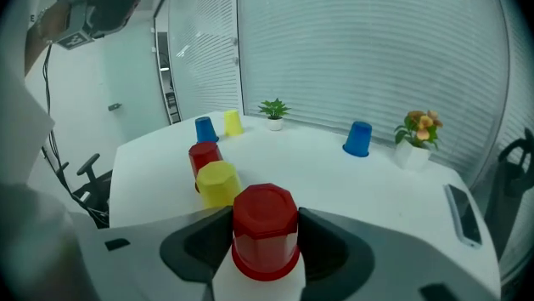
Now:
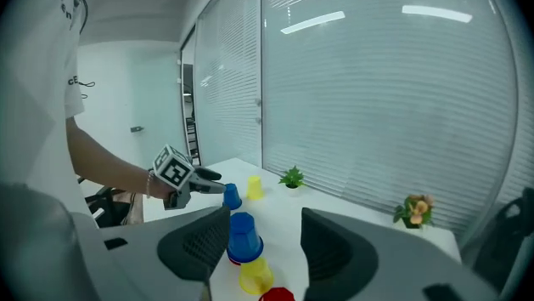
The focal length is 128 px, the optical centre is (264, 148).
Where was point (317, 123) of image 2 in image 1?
[298, 51]
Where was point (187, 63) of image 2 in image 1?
[161, 31]
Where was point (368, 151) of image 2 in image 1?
[355, 73]
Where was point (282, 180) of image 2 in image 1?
[262, 111]
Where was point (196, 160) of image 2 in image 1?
hidden
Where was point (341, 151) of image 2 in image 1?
[327, 77]
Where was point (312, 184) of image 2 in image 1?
[298, 121]
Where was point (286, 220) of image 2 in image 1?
[269, 149]
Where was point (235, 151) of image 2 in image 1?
[215, 105]
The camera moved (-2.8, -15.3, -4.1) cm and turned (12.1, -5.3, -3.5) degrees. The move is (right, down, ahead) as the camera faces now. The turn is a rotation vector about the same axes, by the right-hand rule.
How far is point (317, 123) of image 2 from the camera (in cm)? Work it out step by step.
In image 1: (298, 51)
Lens distortion: too large to triangulate
Depth ≈ 47.4 cm
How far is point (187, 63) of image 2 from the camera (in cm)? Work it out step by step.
In image 1: (161, 31)
Lens distortion: too large to triangulate
Depth ≈ 186.8 cm
